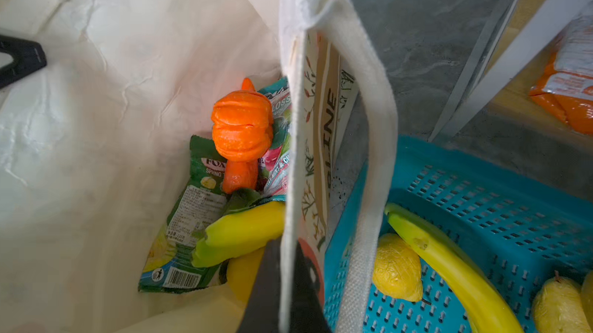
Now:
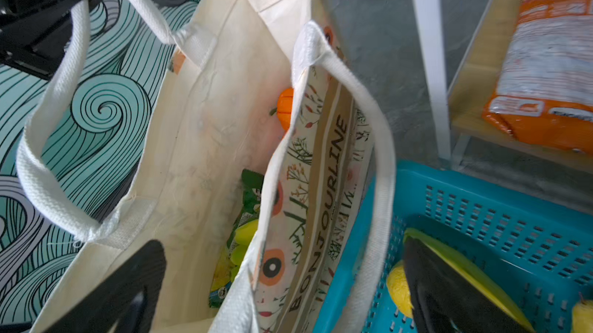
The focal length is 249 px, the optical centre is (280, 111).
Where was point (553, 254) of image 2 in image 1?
[536, 235]
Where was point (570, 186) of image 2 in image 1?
[542, 164]
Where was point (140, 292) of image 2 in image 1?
on the gripper
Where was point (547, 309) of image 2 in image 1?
[510, 278]
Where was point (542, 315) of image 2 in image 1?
[505, 284]
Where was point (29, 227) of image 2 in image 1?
out of view
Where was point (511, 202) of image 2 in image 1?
[522, 189]
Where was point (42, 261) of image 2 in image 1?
out of view
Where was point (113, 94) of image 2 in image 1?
out of view
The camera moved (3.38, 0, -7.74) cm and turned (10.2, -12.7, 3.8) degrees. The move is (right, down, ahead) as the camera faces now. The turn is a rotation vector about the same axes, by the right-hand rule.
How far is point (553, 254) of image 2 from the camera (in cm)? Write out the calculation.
Same point in image 1: (536, 235)
Lens distortion: small, but non-square pixels can throw off triangulation
Estimated depth ≈ 22.5 cm
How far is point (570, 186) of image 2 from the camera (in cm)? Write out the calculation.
Same point in image 1: (542, 164)
Lens distortion: small
With the camera's turn undone = (542, 164) rotated by (-10.2, 12.7, -3.8) degrees = (729, 214)
Shift in x = 729 − 570 = 159 px
Pixels from centre = 729 − 280 = 449 px
Depth = (focal length × move right − pixels from centre × move ahead) ÷ shift = (249 × 3.38 − 449 × (-7.74)) ÷ 159 = (841.62 − (-3475.26)) ÷ 159 = 4316.88 ÷ 159 = 27.2 cm
